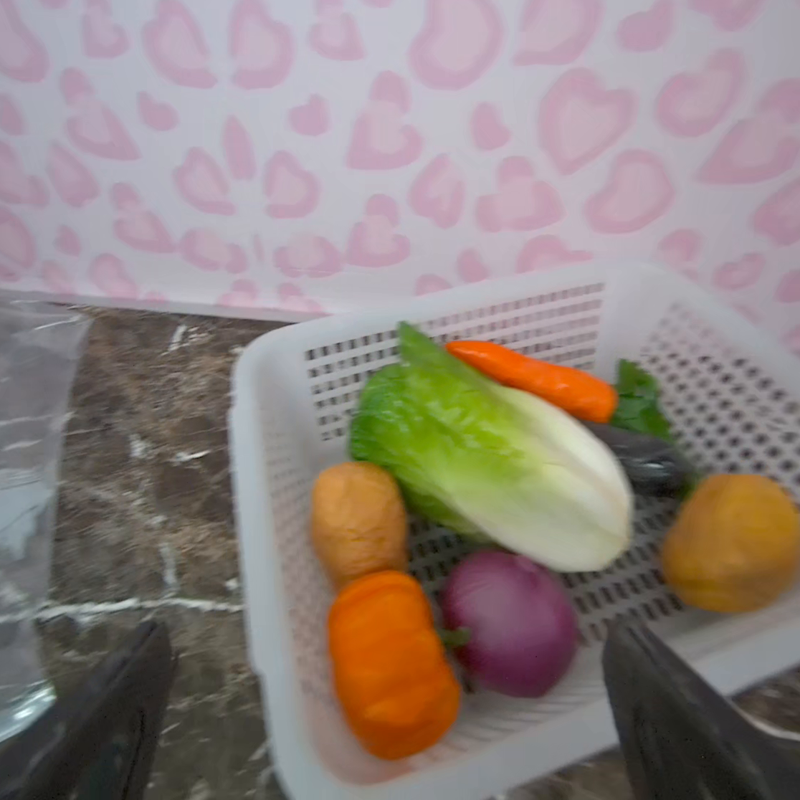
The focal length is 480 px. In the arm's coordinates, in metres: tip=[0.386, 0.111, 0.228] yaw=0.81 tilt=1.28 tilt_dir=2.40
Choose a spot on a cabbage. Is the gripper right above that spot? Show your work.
Cabbage: pixel (495, 464)
Going straight down, the gripper lands at: (396, 780)
Gap right in the image ≈ 0.060 m
Gap up in the image ≈ 0.132 m
Image right, in the arm's axes = (cos(yaw), sin(yaw)) = (cos(0.81), sin(0.81)) = (0.689, 0.724)
Image up, in the arm's axes = (-sin(yaw), cos(yaw)) = (-0.724, 0.689)
Move = gap right * image right + gap up * image up = 0.060 * (0.689, 0.724) + 0.132 * (-0.724, 0.689) = (-0.054, 0.134) m
Goal = tip + move = (0.386, 0.111) + (-0.054, 0.134) = (0.332, 0.245) m
Length of the move = sqrt((-0.054)^2 + 0.134^2) = 0.144 m
Lined up (within 0.02 m)? 0.144 >= 0.02, so no
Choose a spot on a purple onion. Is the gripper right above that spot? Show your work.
Purple onion: pixel (505, 598)
Going straight down, the gripper lands at: (396, 780)
Gap right in the image ≈ 0.057 m
Gap up in the image ≈ 0.072 m
Image right, in the arm's axes = (cos(yaw), sin(yaw)) = (cos(0.81), sin(0.81)) = (0.689, 0.724)
Image up, in the arm's axes = (-sin(yaw), cos(yaw)) = (-0.724, 0.689)
Move = gap right * image right + gap up * image up = 0.057 * (0.689, 0.724) + 0.072 * (-0.724, 0.689) = (-0.013, 0.091) m
Goal = tip + move = (0.386, 0.111) + (-0.013, 0.091) = (0.373, 0.202) m
Length of the move = sqrt((-0.013)^2 + 0.091^2) = 0.092 m
Lined up (within 0.02 m)? 0.092 >= 0.02, so no
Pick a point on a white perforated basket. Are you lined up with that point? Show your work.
White perforated basket: pixel (758, 416)
Going straight down, the gripper lands at: (396, 780)
Gap right in the image ≈ 0.250 m
Gap up in the image ≈ 0.184 m
Image right, in the arm's axes = (cos(yaw), sin(yaw)) = (cos(0.81), sin(0.81)) = (0.689, 0.724)
Image up, in the arm's axes = (-sin(yaw), cos(yaw)) = (-0.724, 0.689)
Move = gap right * image right + gap up * image up = 0.250 * (0.689, 0.724) + 0.184 * (-0.724, 0.689) = (0.039, 0.308) m
Goal = tip + move = (0.386, 0.111) + (0.039, 0.308) = (0.425, 0.419) m
Length of the move = sqrt(0.039^2 + 0.308^2) = 0.310 m
Lined up (within 0.02 m)? 0.310 >= 0.02, so no
